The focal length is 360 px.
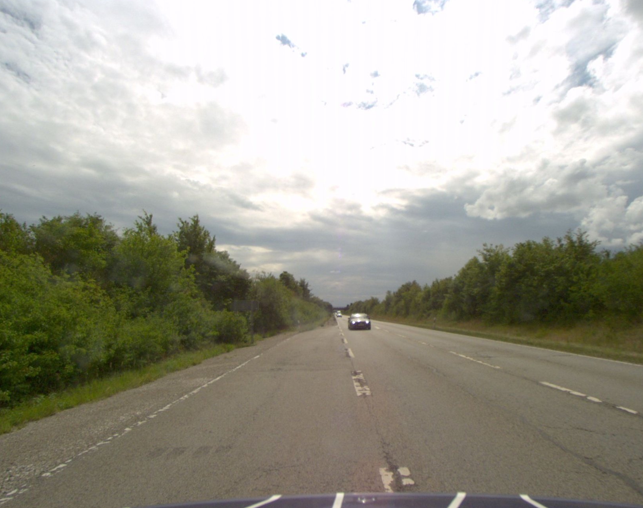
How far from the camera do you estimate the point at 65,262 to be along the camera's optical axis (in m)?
14.5

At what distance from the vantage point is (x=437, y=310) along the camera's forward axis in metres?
46.5

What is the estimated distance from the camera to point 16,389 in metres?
6.94

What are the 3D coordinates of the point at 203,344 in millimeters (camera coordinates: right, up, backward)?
(-5708, -4465, -17265)

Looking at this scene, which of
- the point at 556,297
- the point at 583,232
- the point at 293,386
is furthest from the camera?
the point at 583,232

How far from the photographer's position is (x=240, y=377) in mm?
9376

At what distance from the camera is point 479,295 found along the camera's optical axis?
29949 millimetres

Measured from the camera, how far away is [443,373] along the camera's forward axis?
903cm

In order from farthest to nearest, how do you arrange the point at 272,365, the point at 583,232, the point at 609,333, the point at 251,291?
1. the point at 251,291
2. the point at 583,232
3. the point at 609,333
4. the point at 272,365

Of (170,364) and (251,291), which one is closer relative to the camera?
(170,364)

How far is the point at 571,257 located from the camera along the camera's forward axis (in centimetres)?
2026

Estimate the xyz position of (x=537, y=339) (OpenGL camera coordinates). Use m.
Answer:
(12.03, -4.73, -18.79)

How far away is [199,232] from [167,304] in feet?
33.8

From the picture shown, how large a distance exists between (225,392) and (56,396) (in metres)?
3.96

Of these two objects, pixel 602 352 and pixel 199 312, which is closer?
pixel 602 352

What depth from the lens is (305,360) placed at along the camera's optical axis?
12283 millimetres

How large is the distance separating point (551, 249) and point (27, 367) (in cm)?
2751

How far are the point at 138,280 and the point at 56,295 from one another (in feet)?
23.8

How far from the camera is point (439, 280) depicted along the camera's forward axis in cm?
4685

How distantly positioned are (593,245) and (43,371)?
27206 millimetres

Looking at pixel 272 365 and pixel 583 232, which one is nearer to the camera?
pixel 272 365

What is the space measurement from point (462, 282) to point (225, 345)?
1073 inches

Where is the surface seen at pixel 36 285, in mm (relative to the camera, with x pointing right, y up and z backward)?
(-8125, -979, -10719)
